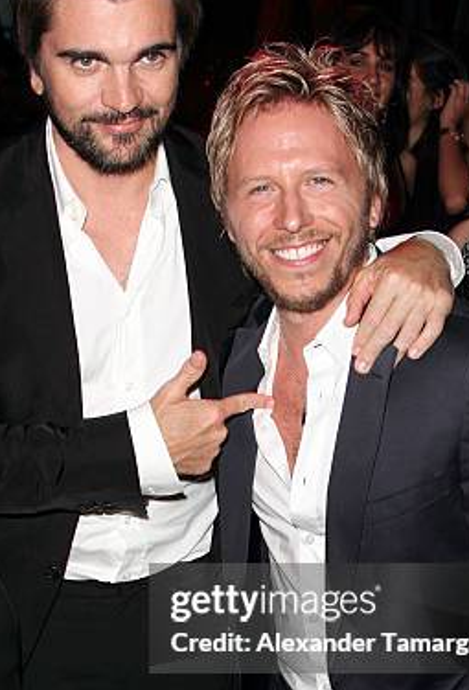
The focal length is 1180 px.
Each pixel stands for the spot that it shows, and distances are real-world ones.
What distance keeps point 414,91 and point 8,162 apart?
2.63 metres

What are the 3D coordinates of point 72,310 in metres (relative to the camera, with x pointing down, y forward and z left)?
(-0.06, 2.06, 0.28)

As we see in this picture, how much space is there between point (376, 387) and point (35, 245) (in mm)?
699

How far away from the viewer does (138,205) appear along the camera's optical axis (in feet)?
7.08

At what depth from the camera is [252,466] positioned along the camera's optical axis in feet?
6.22

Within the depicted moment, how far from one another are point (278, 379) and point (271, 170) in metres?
0.34

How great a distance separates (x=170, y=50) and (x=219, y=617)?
1.01m

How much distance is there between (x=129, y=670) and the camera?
2.13 meters

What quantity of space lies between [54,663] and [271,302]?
0.76 m

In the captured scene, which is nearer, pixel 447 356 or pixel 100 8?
pixel 447 356

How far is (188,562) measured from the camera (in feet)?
7.04

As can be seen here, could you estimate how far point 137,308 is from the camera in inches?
82.0

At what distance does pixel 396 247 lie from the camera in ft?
6.40

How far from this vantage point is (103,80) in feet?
6.54

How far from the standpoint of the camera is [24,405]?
206cm

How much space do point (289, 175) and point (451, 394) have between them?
1.47ft

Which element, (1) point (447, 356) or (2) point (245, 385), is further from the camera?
(2) point (245, 385)

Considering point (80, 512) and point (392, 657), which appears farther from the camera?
point (80, 512)

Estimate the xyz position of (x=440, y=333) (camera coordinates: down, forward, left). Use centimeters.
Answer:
(-2, 170, -30)

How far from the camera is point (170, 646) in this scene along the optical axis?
2.14 meters

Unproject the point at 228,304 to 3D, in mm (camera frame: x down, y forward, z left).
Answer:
(-72, 2130, 10)
